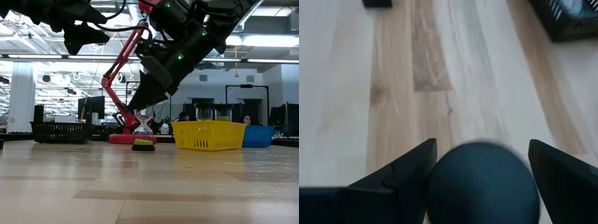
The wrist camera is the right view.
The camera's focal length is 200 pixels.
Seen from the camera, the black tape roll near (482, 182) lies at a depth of 73 millimeters.
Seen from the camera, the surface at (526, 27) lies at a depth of 257 millimeters.
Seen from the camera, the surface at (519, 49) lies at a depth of 241 millimeters.
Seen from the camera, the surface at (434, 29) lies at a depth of 252 millimeters.
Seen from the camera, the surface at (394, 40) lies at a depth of 242 millimeters.
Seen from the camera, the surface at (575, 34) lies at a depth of 232 millimeters.
